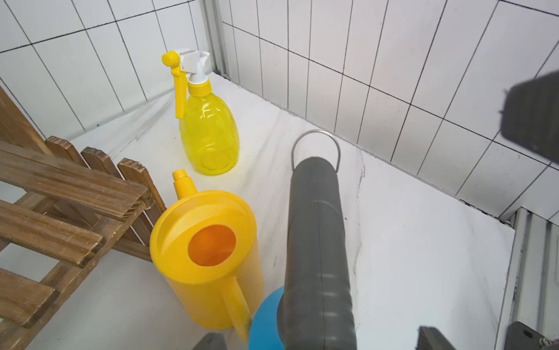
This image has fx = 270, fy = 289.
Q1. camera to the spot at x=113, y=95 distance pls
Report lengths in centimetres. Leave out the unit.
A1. 61.4

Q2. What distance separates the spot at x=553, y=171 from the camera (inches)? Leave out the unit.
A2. 14.7

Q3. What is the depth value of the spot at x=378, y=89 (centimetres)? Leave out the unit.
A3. 48.7

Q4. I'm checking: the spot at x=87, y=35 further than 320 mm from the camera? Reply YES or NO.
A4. YES

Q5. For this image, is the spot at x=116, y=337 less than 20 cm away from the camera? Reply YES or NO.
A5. NO

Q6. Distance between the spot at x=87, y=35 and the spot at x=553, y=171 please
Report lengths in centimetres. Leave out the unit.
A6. 79.8

